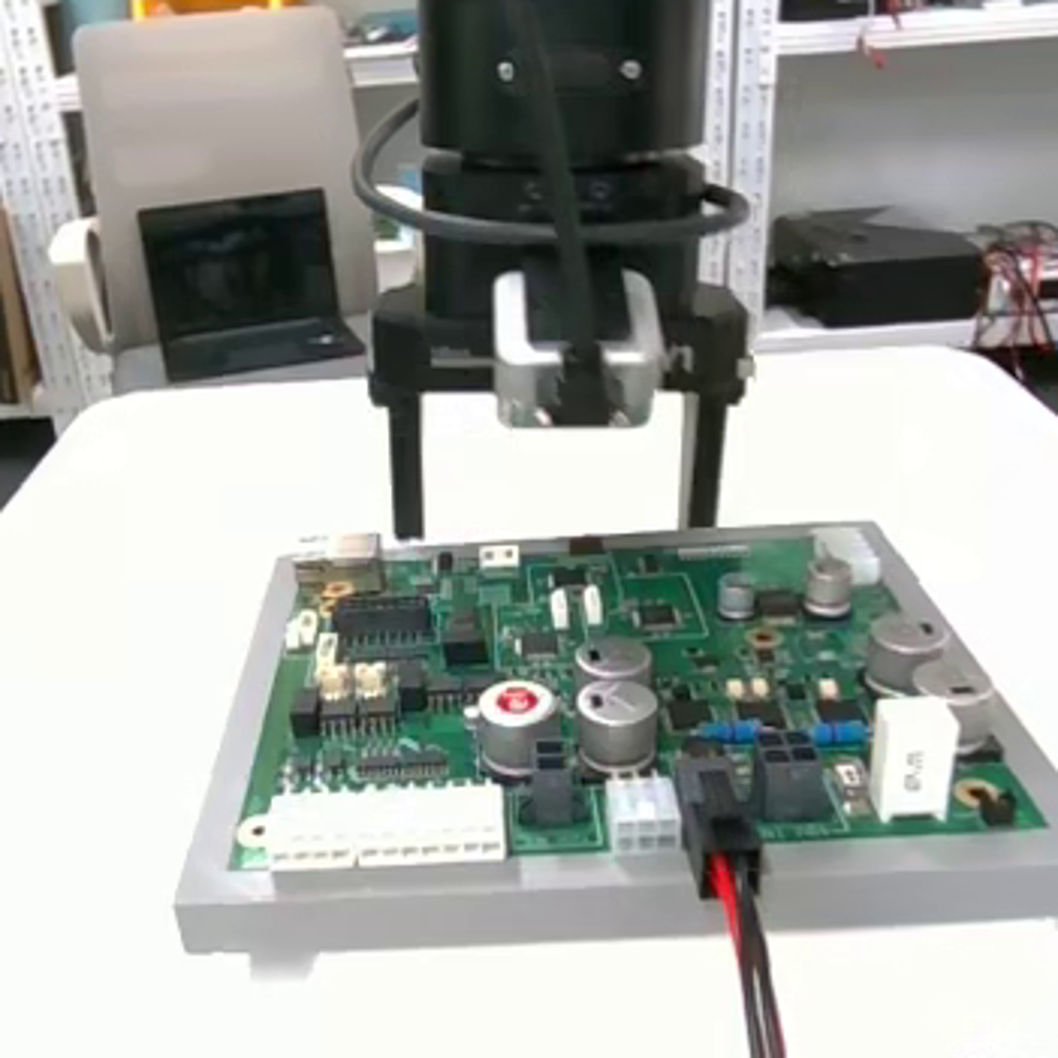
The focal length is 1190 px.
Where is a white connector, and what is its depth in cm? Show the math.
Location: (637, 812)
Edge pixels: (607, 813), (679, 813)
Apparent size = 679 - 607 = 72 px
Real size ≈ 1.5 cm
Distance = focal length × real size / apparent size = 1190 × 1.5 / 72 = 24.8 cm
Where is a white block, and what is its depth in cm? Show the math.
Location: (914, 752)
Edge pixels: (914, 697), (914, 815)
Apparent size = 815 - 697 = 118 px
Real size ≈ 2.5 cm
Distance = focal length × real size / apparent size = 1190 × 2.5 / 118 = 25.2 cm
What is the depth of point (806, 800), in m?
0.26
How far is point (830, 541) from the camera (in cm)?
36.9
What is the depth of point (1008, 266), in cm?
247.1
